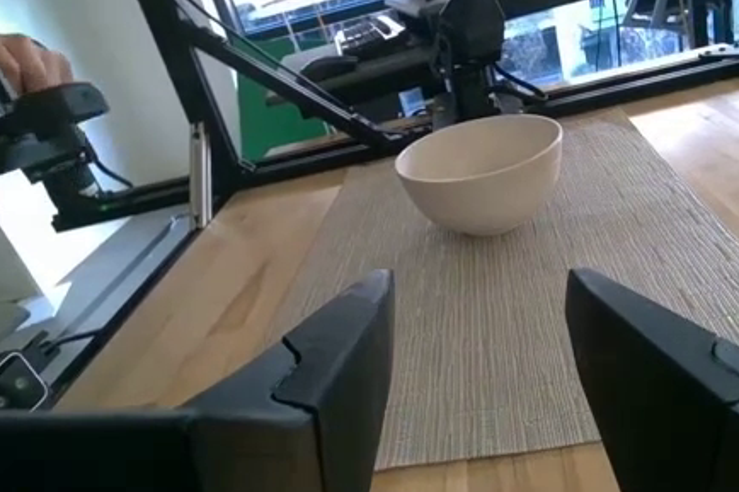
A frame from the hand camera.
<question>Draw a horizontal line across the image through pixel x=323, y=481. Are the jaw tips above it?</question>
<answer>Yes.</answer>
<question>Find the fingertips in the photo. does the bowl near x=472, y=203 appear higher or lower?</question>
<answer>In the photo, the bowl near x=472, y=203 appears higher than the fingertips.</answer>
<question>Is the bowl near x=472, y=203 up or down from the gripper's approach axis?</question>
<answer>It's down in the gripper's frame.</answer>
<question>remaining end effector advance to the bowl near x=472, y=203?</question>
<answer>I'd say 31.8 cm.</answer>
